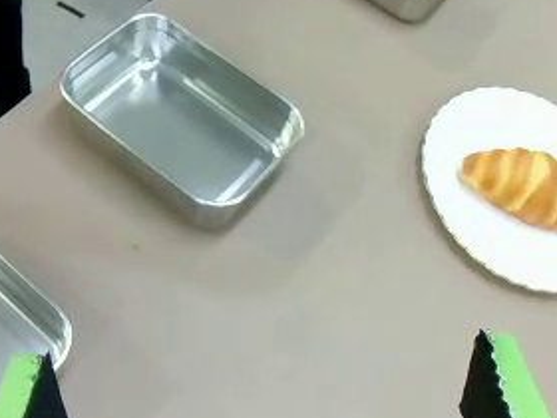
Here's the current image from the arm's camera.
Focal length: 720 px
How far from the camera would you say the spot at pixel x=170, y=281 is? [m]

approximately 0.555 metres

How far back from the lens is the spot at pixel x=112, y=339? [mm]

approximately 521 millimetres

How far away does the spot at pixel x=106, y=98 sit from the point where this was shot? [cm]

approximately 60.8 centimetres

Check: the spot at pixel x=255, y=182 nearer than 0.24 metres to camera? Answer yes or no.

no

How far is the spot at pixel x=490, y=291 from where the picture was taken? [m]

approximately 0.613 metres

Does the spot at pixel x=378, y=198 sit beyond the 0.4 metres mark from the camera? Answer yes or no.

yes

